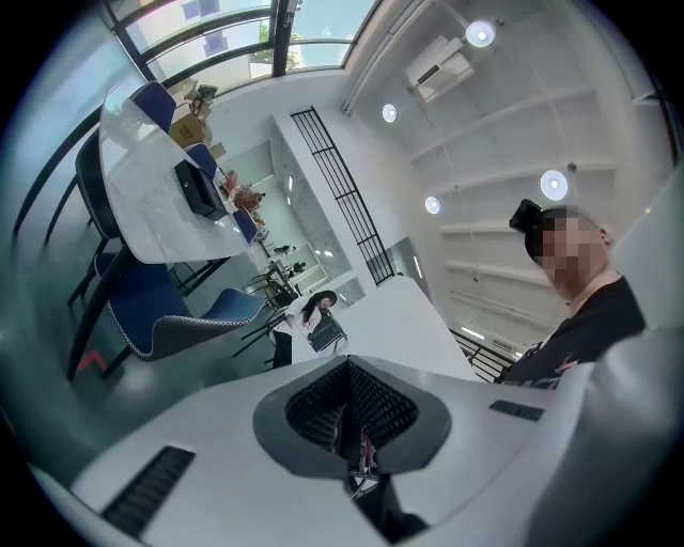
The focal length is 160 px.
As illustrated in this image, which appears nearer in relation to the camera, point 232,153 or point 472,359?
point 472,359

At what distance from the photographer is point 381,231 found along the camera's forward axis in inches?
190.92

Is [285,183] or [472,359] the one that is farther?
[285,183]

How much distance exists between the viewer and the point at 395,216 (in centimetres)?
486.4

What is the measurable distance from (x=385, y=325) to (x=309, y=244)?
433.0cm

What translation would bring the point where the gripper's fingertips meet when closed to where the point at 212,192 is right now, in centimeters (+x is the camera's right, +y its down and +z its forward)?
(-61.5, -43.5, 47.1)

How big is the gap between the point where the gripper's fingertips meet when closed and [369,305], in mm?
4159

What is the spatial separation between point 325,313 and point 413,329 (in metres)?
2.29

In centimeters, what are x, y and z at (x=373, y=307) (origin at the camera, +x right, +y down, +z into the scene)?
(77.7, 82.5, 405.8)

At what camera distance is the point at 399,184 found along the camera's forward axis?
4609mm

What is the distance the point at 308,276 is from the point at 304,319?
4535mm

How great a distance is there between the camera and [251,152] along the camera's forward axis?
398.4 centimetres

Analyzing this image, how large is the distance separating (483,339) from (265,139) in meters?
10.76

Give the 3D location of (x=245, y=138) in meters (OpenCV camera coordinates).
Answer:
(-2.782, -3.899, 3.357)

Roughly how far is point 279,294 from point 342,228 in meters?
2.93

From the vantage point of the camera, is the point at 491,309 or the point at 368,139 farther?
the point at 491,309

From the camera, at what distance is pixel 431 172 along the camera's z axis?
428.1 centimetres

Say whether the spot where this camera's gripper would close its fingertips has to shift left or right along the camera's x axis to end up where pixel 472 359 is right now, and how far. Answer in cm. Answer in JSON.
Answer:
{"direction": "right", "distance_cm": 311.0}

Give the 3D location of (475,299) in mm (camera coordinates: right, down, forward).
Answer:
(5117, 958, 5233)

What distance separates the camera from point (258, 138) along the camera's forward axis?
3642mm

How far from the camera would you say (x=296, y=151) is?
361.8 centimetres

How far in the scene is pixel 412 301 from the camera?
382.8 cm

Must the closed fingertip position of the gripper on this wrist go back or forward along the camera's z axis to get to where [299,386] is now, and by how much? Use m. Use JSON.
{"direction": "back", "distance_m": 0.041}

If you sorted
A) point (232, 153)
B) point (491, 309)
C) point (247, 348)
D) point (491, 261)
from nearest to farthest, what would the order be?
point (247, 348)
point (232, 153)
point (491, 261)
point (491, 309)

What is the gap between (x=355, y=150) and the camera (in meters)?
4.04

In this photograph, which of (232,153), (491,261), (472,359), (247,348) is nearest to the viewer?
(247,348)

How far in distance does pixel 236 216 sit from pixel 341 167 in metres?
4.04
